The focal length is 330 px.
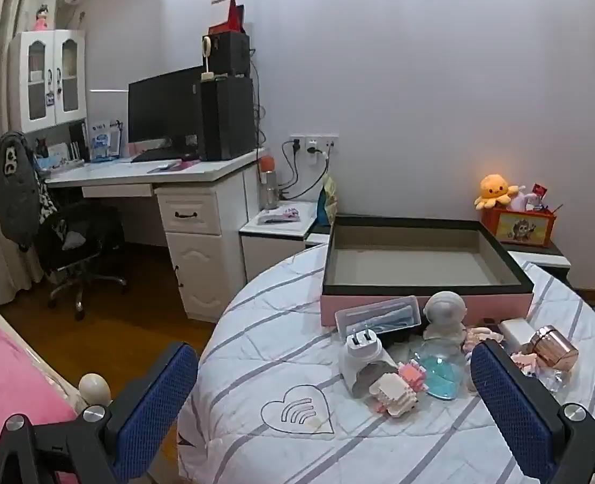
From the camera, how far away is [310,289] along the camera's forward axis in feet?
1.56

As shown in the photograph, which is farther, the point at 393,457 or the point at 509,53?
the point at 509,53

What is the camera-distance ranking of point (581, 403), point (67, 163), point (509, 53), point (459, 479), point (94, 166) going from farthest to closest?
point (67, 163)
point (94, 166)
point (509, 53)
point (581, 403)
point (459, 479)

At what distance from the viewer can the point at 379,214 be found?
1.61 meters

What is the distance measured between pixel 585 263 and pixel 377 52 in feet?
5.24

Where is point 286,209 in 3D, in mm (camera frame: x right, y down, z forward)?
(-52, -157, 1584)

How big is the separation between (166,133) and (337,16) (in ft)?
3.42

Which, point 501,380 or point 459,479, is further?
point 459,479

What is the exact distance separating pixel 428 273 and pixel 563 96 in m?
1.41

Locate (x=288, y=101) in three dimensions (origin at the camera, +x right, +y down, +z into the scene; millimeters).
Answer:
(-56, -689, 1519)

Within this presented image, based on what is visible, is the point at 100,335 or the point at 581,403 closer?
the point at 581,403

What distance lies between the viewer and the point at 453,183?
1434 millimetres

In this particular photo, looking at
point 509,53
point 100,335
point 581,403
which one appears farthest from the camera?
point 100,335

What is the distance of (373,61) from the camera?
1328mm

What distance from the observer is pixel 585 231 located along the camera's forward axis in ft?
4.16

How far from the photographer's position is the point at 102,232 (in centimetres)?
163.0

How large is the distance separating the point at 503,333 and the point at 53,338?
1932 mm

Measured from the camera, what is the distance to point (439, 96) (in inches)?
51.19

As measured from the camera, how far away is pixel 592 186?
3.858ft

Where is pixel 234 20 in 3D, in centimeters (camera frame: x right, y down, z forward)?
(-30.9, -98.8, 122.1)

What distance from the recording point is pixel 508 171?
1322mm

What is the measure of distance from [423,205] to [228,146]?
3.131 feet

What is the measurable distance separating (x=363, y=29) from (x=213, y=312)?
1493 mm
